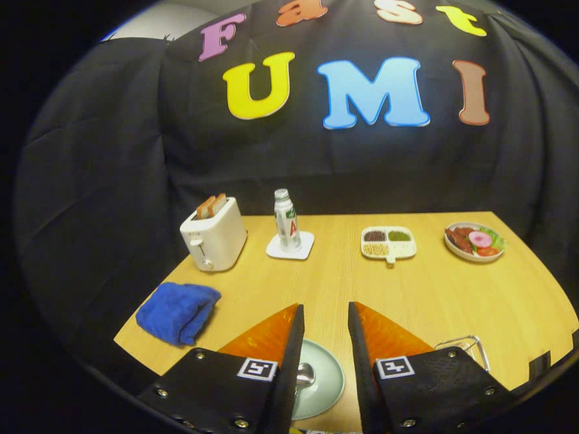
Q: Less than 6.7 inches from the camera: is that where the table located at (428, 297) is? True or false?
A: False.
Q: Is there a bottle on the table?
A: Yes, there is a bottle on the table.
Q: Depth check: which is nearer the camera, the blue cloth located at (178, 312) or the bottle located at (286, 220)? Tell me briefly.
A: The blue cloth is closer to the camera.
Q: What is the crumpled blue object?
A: It is a cloth or towel.
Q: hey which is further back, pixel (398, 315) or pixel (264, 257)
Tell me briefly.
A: Pixel (264, 257).
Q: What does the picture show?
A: A gripper with orange fingers reaches over a wooden table set with food, dishes and household items, in front of a black curtain with colourful letters.
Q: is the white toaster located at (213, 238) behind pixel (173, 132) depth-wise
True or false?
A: False.
